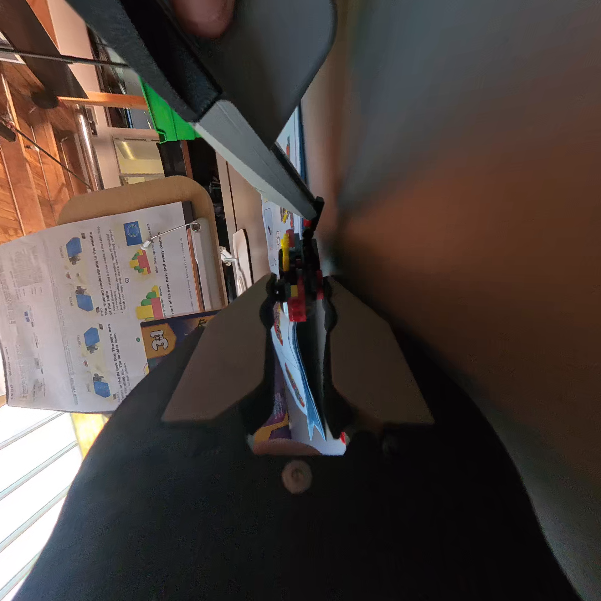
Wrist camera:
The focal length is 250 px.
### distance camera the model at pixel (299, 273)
0.122 m or so.

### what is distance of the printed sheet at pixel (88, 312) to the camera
Looks like 0.375 m.

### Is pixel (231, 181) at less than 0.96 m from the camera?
Yes.

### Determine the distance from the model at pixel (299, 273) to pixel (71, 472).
I get 7.068 m.

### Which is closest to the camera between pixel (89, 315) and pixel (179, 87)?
Pixel (179, 87) is closer to the camera.

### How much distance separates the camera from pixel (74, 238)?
Depth: 0.365 m.

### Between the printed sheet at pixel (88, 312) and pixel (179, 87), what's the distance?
Roughly 0.417 m.

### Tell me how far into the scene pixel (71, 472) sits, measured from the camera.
The camera is 4.720 m from pixel (71, 472).

